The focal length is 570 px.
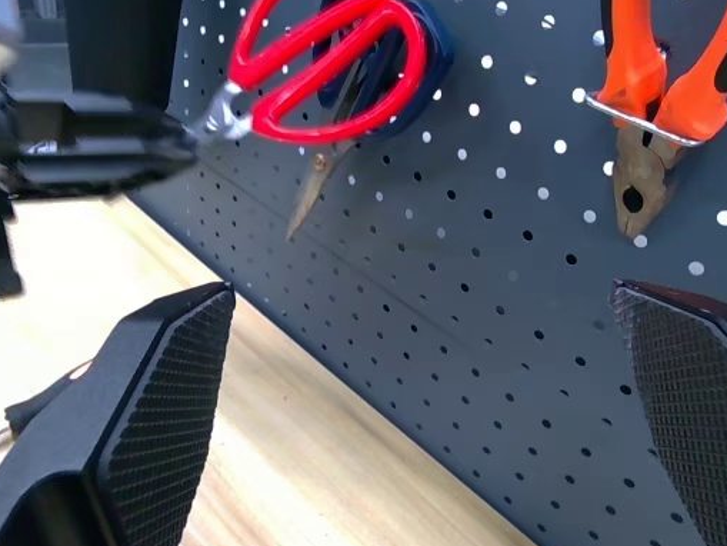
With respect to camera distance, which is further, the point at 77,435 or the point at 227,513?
the point at 227,513

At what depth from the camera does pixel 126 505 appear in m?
0.064

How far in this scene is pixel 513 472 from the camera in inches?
14.74

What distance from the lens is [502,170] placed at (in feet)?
0.922

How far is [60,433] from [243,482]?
1.069 feet

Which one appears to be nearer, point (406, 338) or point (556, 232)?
point (556, 232)

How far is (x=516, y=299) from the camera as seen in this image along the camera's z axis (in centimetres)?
31.0

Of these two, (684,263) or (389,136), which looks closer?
(684,263)

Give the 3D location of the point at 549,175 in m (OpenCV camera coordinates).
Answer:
(0.088, -0.047, 0.265)

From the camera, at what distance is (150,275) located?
0.484 m

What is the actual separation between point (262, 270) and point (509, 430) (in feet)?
0.806

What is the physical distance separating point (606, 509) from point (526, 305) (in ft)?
0.451

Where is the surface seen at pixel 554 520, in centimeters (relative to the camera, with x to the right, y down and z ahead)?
(12.2, 15.8, 36.5)

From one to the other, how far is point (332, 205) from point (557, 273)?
0.167 meters

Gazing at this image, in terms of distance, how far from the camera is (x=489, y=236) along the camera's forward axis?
30.4cm

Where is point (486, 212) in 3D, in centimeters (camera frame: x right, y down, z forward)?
(6.6, -3.3, 30.1)

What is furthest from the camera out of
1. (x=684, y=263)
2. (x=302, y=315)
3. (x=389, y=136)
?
(x=302, y=315)

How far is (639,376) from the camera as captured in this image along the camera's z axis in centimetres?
9.8

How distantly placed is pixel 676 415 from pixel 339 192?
0.308 meters

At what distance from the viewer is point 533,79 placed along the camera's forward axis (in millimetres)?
256

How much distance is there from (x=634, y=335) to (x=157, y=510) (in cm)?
8.0

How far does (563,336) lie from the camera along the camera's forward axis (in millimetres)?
300

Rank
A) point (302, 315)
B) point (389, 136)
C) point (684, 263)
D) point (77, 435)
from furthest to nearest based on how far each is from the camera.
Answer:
point (302, 315) > point (389, 136) > point (684, 263) > point (77, 435)
